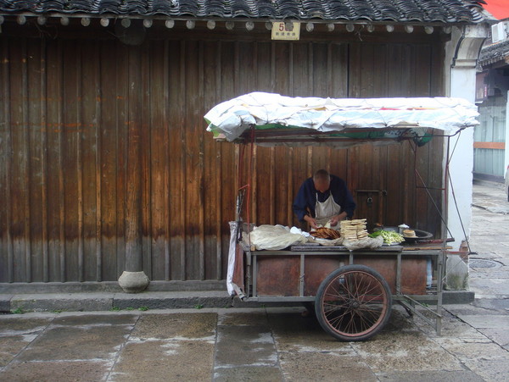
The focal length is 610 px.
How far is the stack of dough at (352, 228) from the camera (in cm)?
704.3
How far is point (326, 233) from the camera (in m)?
7.371
